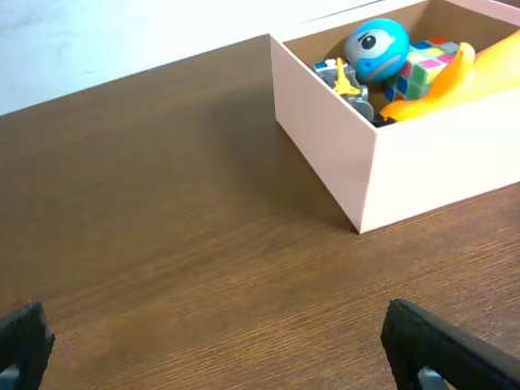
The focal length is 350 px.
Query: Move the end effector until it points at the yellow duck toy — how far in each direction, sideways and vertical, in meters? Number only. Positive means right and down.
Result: (0.217, -0.044)
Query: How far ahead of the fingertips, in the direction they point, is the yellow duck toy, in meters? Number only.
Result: 0.211
